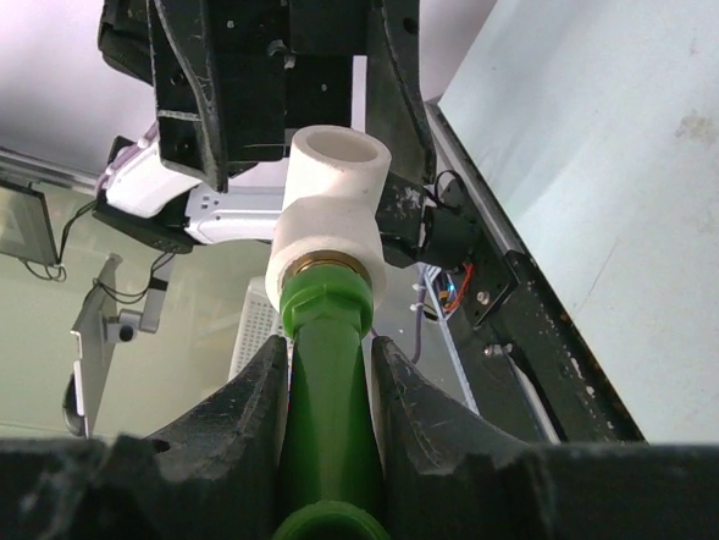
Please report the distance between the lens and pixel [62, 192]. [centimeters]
81.0
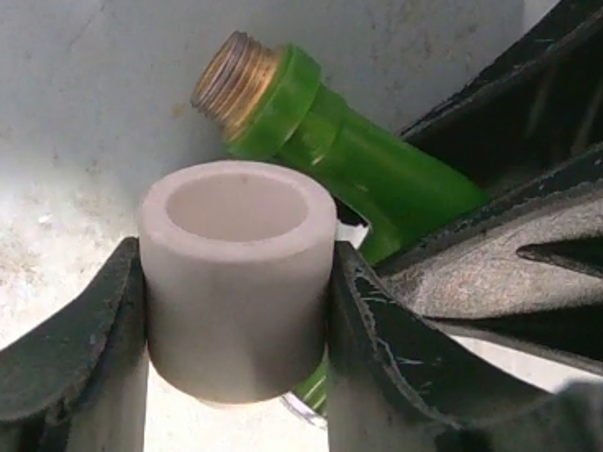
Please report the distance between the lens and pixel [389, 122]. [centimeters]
19.5
